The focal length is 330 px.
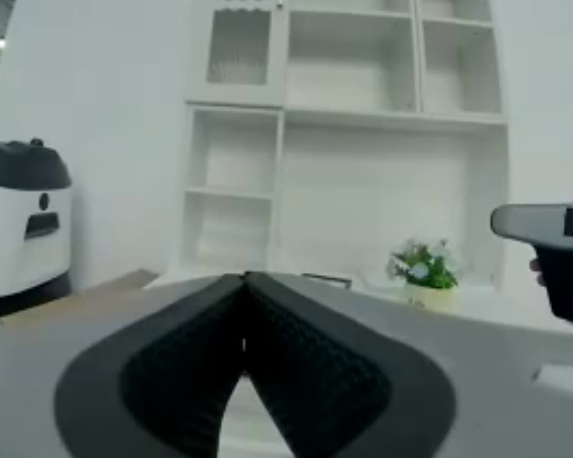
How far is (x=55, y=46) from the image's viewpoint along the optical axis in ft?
3.585

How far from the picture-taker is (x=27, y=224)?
0.775m

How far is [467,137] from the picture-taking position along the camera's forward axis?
1.135 m

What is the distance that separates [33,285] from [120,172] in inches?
20.80

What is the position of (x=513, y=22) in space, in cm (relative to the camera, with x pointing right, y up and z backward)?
(99.2, 76.3, -105.8)

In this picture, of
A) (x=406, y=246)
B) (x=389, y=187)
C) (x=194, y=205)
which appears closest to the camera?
(x=406, y=246)

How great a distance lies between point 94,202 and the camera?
3.913 ft

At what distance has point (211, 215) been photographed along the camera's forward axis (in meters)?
1.185

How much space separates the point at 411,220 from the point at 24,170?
1.249 meters

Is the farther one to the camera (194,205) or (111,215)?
(111,215)

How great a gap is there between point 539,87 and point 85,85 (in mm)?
1891

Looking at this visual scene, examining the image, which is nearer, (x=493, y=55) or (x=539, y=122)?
(x=493, y=55)

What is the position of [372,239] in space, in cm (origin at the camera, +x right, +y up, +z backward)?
(30.1, -4.5, -119.9)

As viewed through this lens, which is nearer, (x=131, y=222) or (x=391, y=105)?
(x=391, y=105)

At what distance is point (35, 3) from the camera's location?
105.8 centimetres

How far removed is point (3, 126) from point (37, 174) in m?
0.753

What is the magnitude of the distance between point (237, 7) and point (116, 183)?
81.0cm

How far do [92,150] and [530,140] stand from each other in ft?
5.695

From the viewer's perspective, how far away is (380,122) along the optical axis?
100.8cm

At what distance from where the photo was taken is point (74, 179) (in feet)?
3.876

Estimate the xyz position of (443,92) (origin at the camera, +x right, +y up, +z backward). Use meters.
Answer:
(0.611, 0.474, -1.118)

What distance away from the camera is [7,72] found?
111.6 centimetres

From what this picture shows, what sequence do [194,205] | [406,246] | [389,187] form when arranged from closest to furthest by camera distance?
[406,246] < [194,205] < [389,187]
